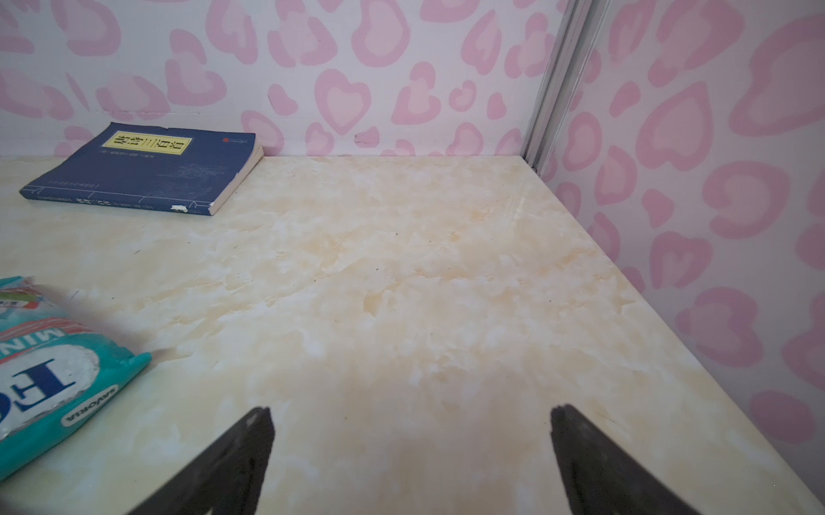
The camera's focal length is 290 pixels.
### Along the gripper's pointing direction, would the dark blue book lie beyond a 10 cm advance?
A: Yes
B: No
A: Yes

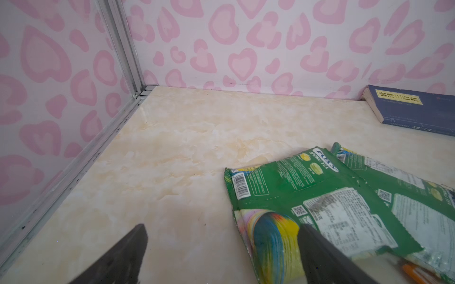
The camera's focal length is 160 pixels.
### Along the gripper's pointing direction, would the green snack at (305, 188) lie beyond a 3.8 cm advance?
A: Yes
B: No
A: Yes

